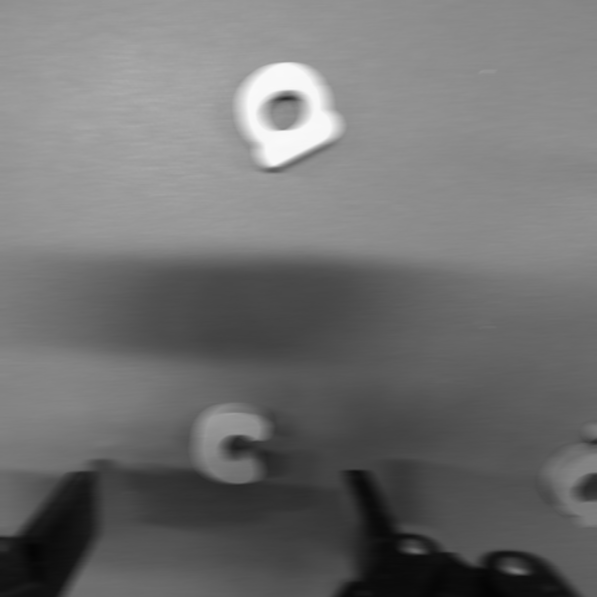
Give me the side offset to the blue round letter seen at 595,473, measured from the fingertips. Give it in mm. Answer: 129 mm to the right or so.
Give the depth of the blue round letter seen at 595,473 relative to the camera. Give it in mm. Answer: Its depth is about 164 mm.
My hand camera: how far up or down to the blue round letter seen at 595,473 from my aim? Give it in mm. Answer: The blue round letter seen at 595,473 is 4 mm up.
